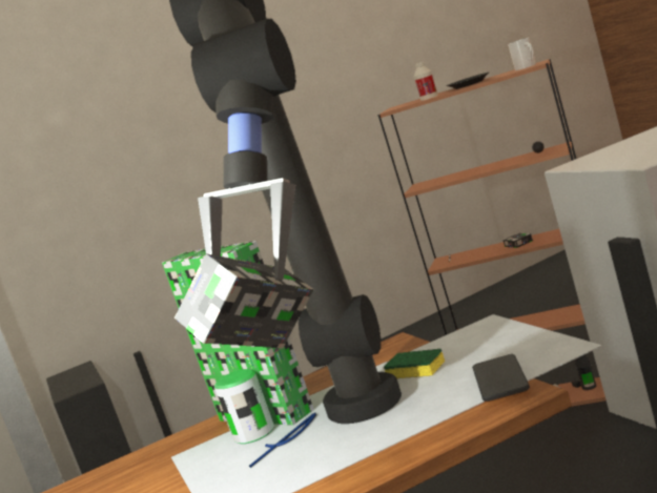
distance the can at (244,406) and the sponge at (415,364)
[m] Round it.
0.3 m.
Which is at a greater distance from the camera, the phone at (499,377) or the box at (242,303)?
The phone.
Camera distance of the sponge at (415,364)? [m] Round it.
1.5 m.
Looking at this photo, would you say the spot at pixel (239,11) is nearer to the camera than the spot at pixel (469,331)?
Yes.
